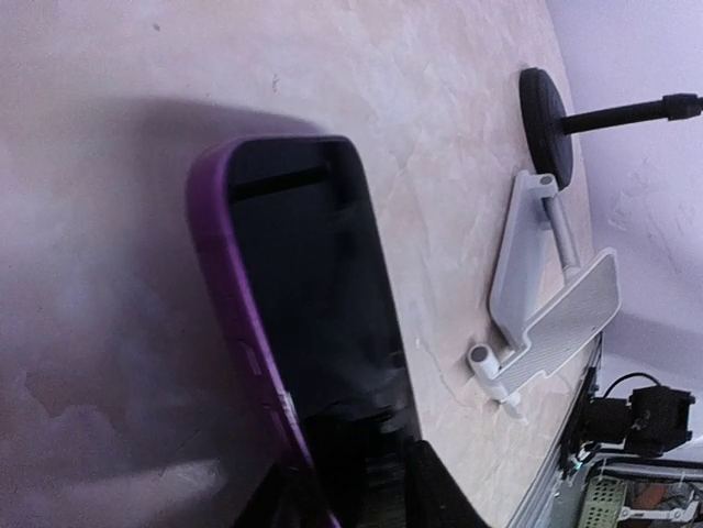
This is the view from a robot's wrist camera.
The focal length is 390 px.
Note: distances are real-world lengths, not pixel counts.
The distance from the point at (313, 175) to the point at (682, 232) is 66 cm.
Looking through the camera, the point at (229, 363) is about 9 cm away.
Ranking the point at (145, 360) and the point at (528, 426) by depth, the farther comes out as the point at (528, 426).
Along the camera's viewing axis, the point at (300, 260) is 7 cm out.
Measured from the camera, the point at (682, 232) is 46 cm away.
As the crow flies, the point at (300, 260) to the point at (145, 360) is 4 cm.
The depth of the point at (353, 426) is 8 cm.
